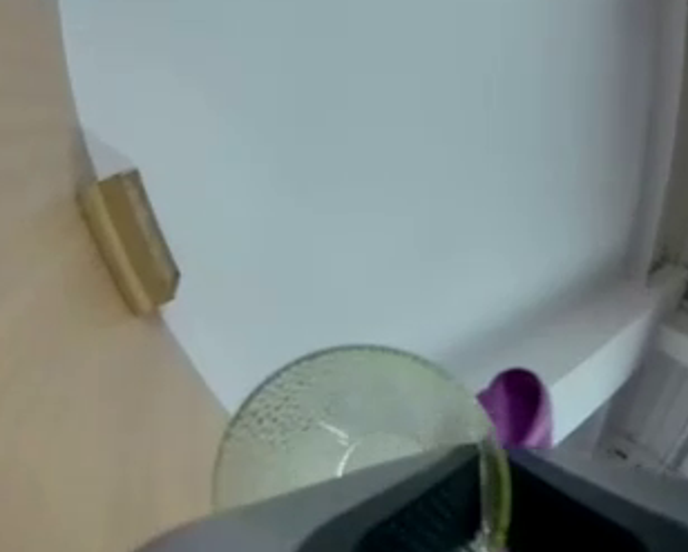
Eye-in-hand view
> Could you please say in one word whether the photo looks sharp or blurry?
Blurry
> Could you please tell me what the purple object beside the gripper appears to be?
It appears to be a small purple cup.
> Which has the larger depth value, pixel 488,182 or pixel 222,204?
pixel 488,182
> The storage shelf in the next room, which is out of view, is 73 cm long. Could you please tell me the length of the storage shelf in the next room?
The storage shelf in the next room is 73 cm long.
> Which is farther from the spot the photo was taken from, the spot at 325,425 or pixel 300,79?
pixel 300,79
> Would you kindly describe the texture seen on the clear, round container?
Small bumps or droplet-like dots
